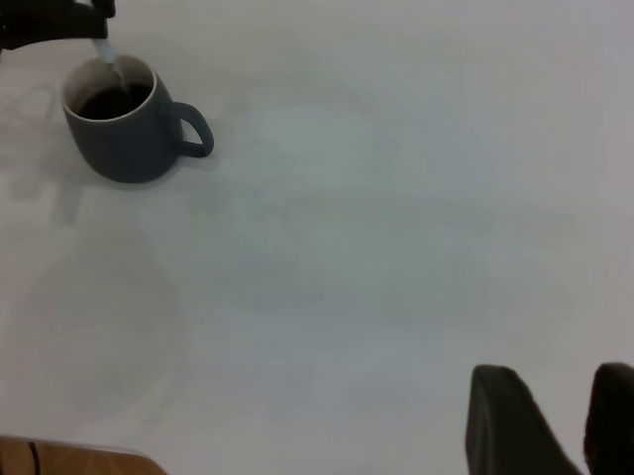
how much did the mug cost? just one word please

unknown

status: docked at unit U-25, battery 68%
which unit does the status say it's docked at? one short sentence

it's docked at unit U-25.

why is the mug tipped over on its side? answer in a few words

it isn't, it's standing upright

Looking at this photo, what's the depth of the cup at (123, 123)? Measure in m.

0.509

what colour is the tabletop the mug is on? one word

white

